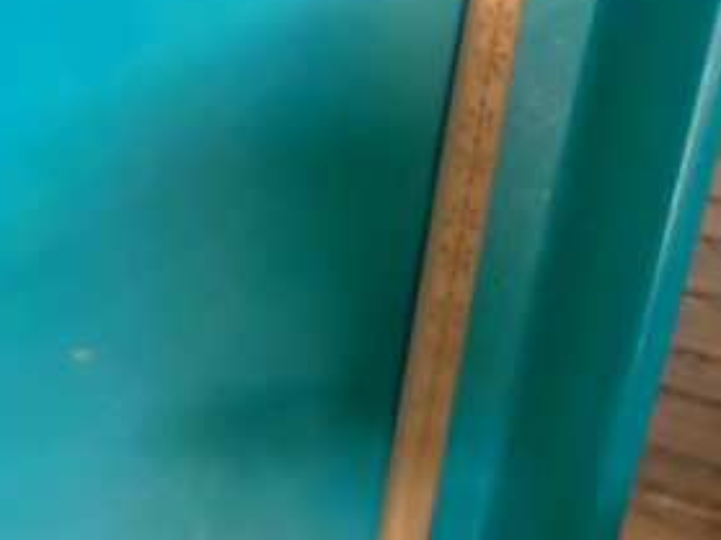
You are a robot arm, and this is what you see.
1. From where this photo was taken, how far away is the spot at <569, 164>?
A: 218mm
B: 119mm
B: 119mm
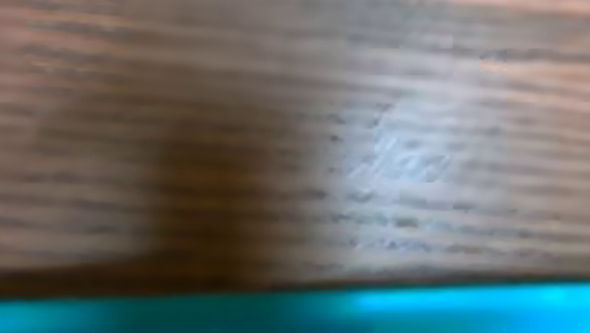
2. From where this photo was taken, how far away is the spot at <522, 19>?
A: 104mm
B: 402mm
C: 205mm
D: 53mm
A: 104mm
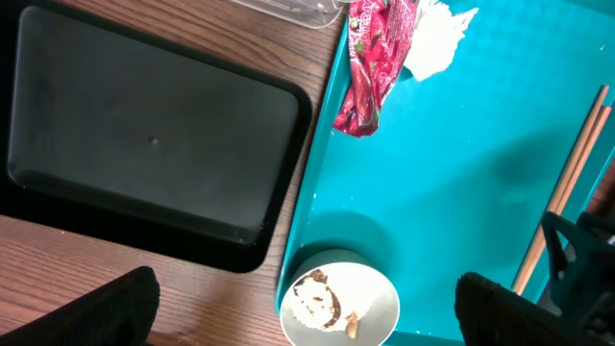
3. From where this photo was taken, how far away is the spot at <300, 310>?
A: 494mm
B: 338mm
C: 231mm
B: 338mm
